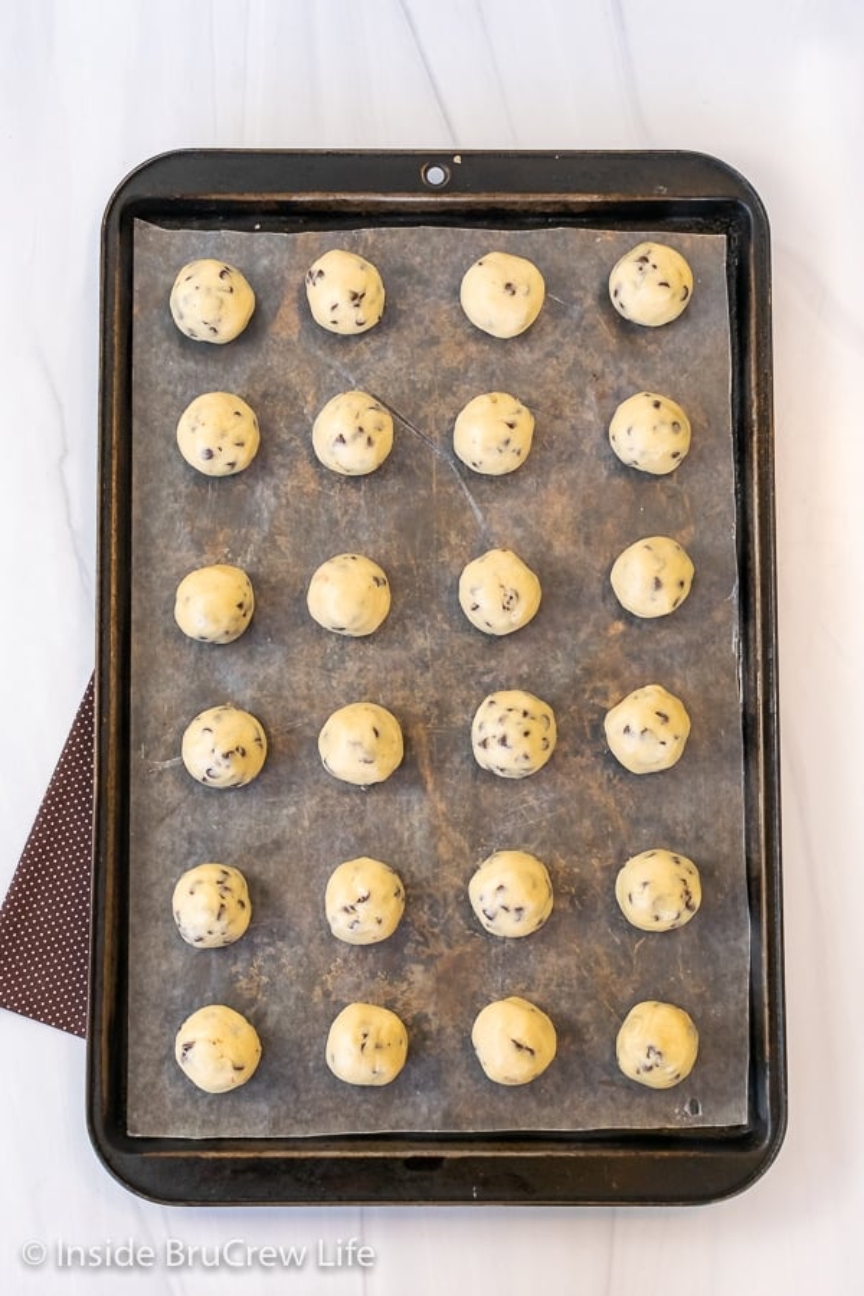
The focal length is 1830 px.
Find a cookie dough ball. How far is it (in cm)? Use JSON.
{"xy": [657, 1044], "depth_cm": 74.8}
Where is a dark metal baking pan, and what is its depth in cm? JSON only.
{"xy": [750, 425], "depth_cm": 78.2}
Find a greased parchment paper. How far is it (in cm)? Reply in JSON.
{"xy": [431, 691], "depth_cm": 78.3}
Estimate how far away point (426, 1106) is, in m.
0.761
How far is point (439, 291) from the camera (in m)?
0.792
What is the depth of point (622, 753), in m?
0.768
